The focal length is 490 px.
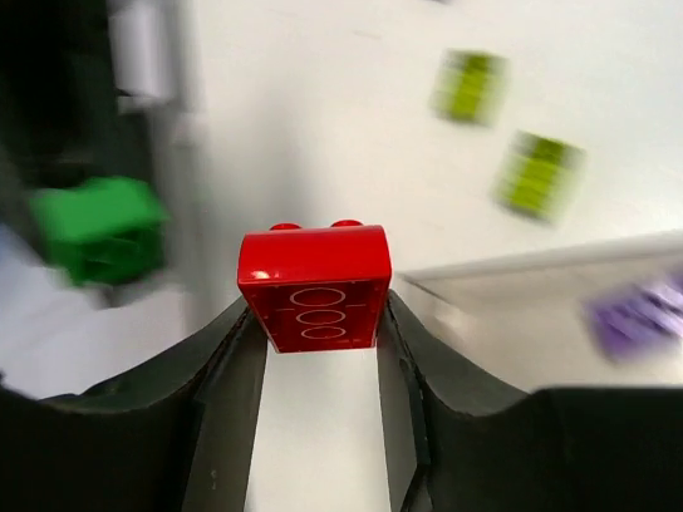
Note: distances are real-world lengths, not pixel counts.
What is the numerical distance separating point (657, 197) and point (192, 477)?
1.000 ft

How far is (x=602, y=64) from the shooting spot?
32.0 centimetres

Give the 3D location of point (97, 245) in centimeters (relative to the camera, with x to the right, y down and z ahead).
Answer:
(-8.3, -0.4, 16.7)

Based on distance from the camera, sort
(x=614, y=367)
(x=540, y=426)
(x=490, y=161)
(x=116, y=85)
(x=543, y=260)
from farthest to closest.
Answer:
(x=490, y=161) → (x=543, y=260) → (x=614, y=367) → (x=116, y=85) → (x=540, y=426)

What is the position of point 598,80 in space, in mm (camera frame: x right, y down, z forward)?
(170, -116, 319)

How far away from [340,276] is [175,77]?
21.72 inches

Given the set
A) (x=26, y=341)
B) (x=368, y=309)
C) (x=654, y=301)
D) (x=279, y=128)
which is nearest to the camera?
(x=368, y=309)

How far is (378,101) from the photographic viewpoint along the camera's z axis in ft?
1.336

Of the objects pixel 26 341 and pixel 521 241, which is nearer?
pixel 521 241

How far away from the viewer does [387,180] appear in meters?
0.383

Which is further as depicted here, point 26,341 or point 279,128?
point 26,341

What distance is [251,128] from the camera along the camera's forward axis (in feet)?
1.568

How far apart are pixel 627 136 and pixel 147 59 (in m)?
0.542

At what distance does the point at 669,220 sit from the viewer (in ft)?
0.916

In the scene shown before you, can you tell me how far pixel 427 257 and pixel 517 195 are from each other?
0.250 feet

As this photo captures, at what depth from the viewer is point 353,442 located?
0.344 m

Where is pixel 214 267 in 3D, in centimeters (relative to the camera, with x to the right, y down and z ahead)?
(-11.8, 1.1, 45.6)

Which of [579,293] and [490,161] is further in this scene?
[490,161]

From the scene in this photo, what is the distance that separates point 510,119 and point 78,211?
287mm

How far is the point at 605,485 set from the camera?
3.0cm

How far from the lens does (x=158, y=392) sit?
2.93 inches

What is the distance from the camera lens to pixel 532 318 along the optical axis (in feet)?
0.996

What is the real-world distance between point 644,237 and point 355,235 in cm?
24.8
